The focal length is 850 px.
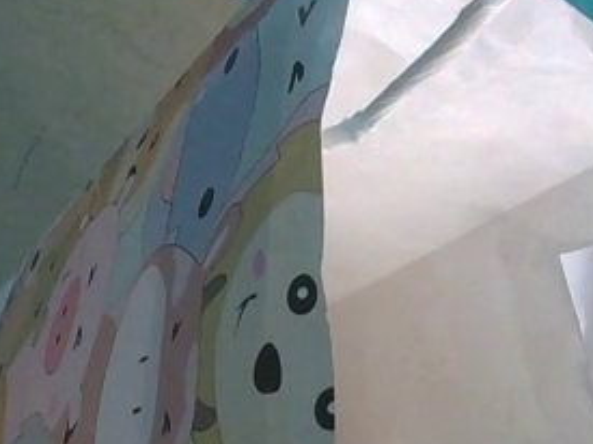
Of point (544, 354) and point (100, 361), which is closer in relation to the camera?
point (100, 361)

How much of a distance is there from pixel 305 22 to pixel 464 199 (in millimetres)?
114

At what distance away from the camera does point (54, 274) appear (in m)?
0.243

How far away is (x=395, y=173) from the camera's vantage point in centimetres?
23.9

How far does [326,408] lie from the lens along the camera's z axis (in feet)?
0.336

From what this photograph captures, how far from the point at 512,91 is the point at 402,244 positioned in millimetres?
84

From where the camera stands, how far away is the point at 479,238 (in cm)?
26.8

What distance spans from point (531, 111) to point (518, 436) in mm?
96

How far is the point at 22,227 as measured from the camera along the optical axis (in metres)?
0.387

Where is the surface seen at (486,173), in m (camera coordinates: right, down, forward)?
(0.052, -0.013, 0.238)

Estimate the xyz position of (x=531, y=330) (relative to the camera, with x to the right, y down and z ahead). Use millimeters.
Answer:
(70, 33, 254)

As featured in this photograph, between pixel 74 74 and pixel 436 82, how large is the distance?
0.938 feet

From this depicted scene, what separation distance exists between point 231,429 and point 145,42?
395 millimetres

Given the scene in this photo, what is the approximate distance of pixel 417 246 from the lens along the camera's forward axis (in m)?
0.280

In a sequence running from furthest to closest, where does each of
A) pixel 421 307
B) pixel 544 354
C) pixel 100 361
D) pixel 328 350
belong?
pixel 421 307, pixel 544 354, pixel 100 361, pixel 328 350

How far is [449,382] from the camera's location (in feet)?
0.893

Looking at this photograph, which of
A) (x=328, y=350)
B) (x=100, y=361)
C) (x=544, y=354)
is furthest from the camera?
(x=544, y=354)

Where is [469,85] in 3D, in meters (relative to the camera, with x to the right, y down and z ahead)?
(0.040, -0.031, 0.203)

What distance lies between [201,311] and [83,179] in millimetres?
295

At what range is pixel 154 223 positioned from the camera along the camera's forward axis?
179 mm

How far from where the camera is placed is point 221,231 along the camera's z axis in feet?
0.477

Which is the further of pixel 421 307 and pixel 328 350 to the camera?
pixel 421 307
